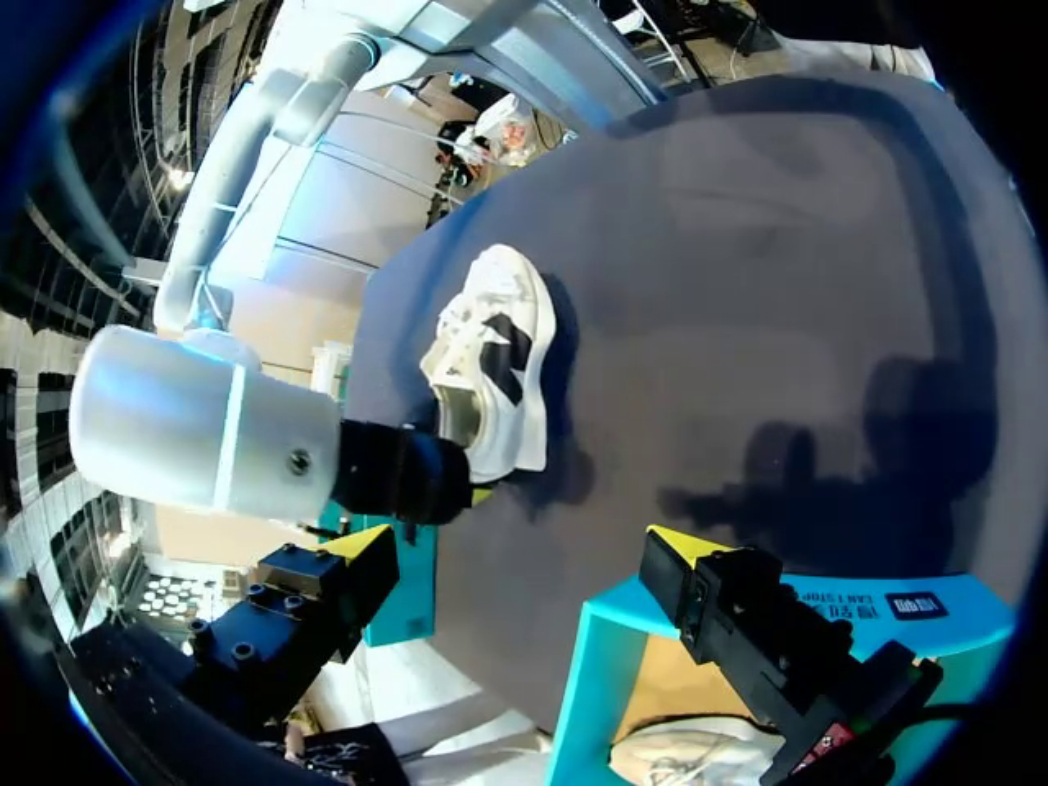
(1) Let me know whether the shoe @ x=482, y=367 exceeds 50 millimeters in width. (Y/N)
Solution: Y
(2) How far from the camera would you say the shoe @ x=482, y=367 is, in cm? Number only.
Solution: 33.7
